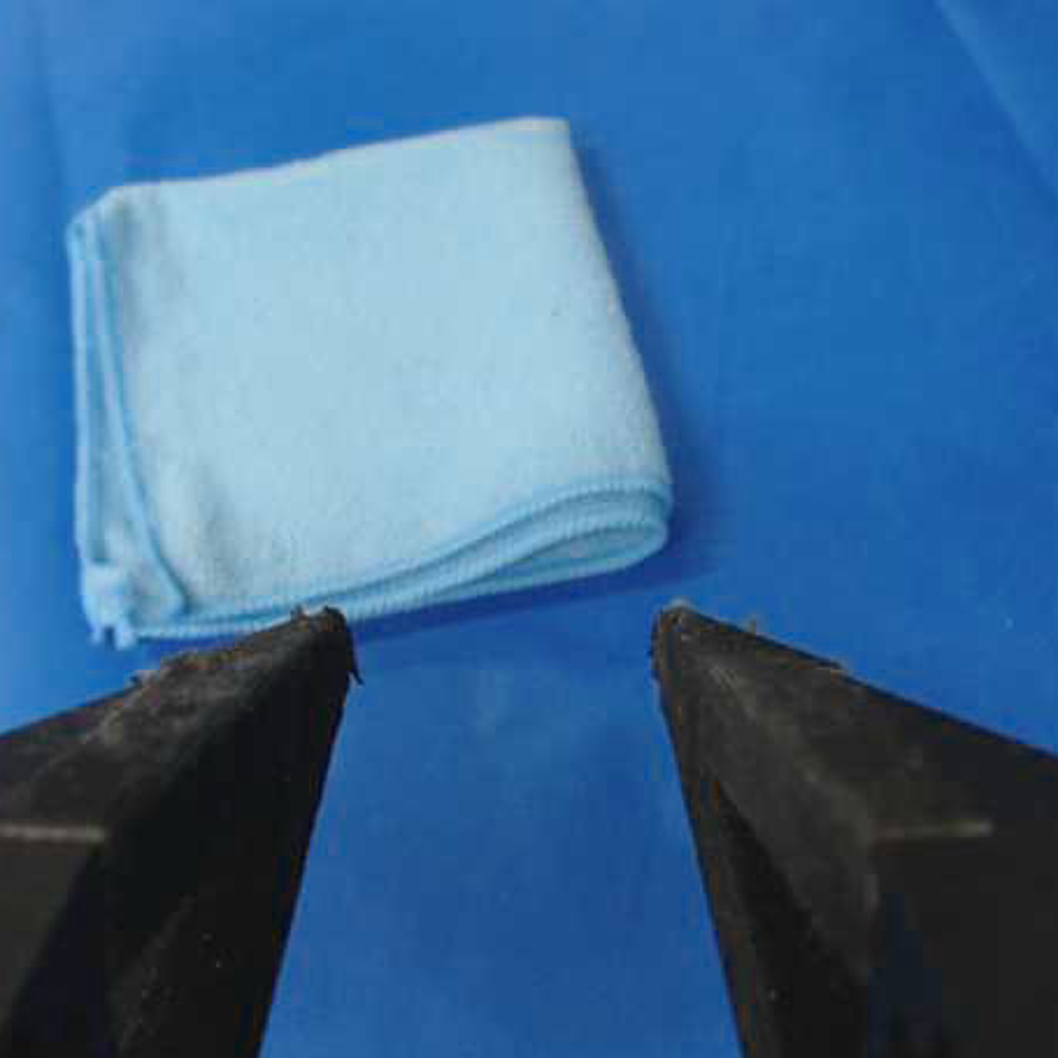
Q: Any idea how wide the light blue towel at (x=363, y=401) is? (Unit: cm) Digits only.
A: 14.5
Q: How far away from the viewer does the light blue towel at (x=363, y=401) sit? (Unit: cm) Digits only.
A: 38.9
